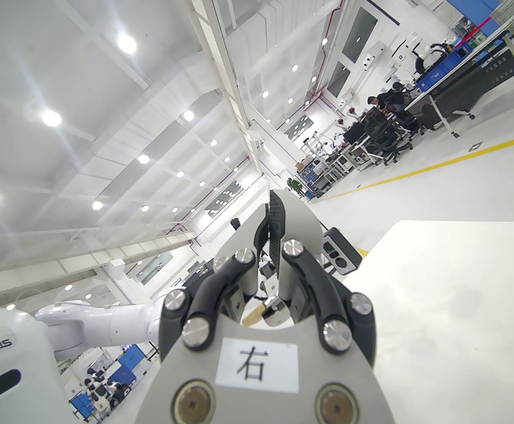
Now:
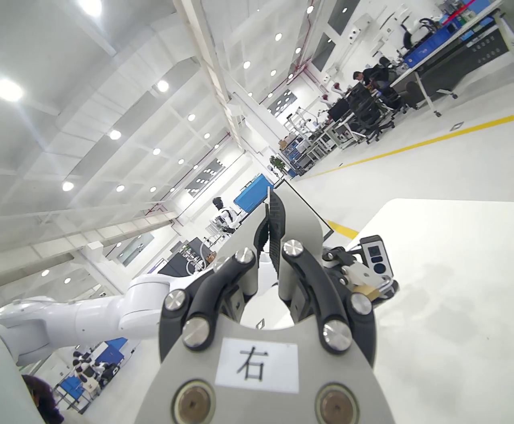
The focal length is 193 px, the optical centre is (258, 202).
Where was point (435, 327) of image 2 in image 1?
[434, 338]
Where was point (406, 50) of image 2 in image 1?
[419, 75]
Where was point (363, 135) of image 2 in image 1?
[381, 157]
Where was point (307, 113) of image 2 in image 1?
[323, 136]
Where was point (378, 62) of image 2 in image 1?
[392, 87]
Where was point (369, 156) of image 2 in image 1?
[387, 178]
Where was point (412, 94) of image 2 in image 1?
[428, 116]
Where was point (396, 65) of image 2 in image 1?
[410, 89]
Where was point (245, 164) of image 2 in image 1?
[262, 186]
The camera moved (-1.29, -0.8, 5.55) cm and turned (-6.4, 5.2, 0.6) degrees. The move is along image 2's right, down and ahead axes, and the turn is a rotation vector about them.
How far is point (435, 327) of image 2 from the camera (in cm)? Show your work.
Match in image 1: (434, 338)
Lens distortion: too large to triangulate
Depth ≈ 25.7 cm
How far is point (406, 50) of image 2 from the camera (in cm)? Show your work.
Match in image 1: (419, 75)
Lens distortion: too large to triangulate
Depth ≈ 261.2 cm
